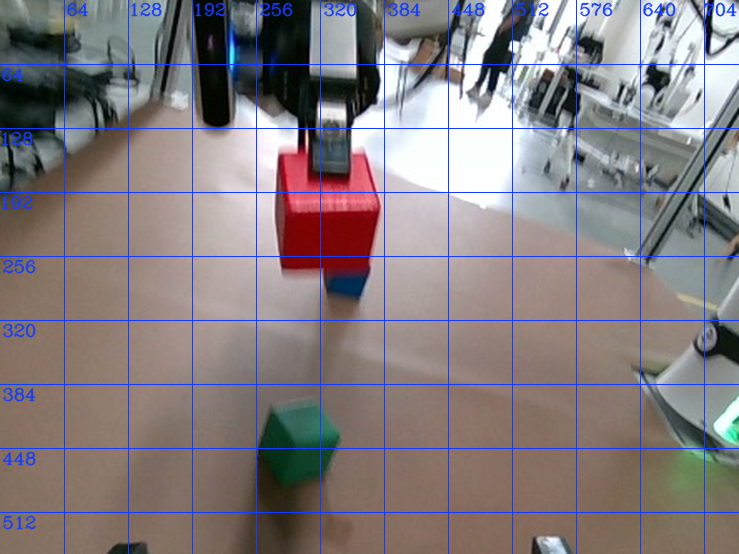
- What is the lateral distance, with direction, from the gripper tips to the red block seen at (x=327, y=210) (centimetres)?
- 1.9 cm left
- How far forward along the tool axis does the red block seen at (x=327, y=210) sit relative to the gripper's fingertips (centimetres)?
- 17.1 cm
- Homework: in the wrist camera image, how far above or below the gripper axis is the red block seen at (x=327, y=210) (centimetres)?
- 9.7 cm up
